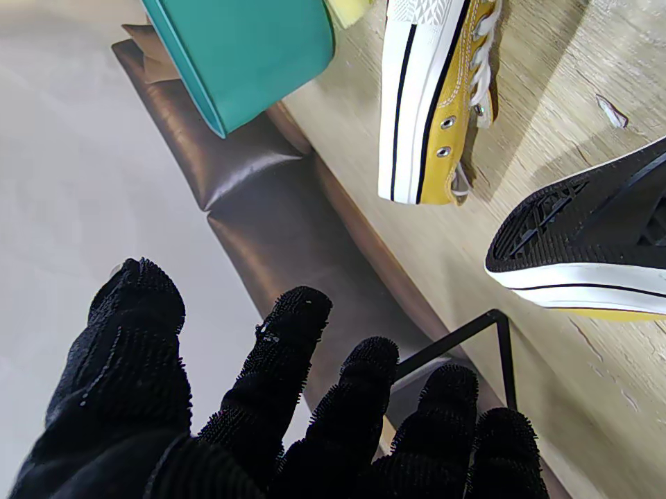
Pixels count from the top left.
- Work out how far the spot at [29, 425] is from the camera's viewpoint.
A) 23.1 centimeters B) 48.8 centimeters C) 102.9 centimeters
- B
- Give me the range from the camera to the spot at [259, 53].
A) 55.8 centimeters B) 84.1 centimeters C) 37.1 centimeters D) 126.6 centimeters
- C
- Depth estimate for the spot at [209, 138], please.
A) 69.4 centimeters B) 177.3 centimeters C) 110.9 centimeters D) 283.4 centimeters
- A
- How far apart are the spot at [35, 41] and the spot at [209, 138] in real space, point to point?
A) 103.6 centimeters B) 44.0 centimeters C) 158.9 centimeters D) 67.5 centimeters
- B
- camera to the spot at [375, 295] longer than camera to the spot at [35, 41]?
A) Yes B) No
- B
